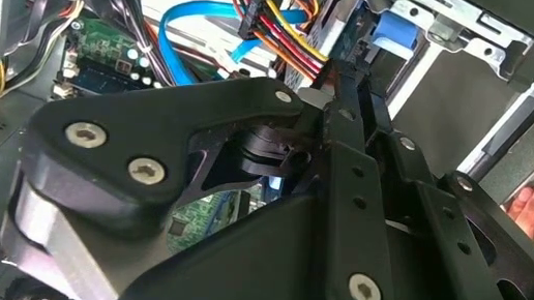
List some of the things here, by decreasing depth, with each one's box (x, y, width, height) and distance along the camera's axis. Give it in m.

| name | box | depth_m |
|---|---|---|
| green circuit board | [168, 193, 56, 60] | 0.413 |
| black cable bundle | [5, 20, 58, 71] | 0.310 |
| green circuit board | [75, 19, 64, 55] | 0.306 |
| blue flat cable | [231, 39, 31, 24] | 0.255 |
| blue flat cable | [157, 1, 151, 85] | 0.161 |
| blue plastic latch | [373, 11, 45, 49] | 0.159 |

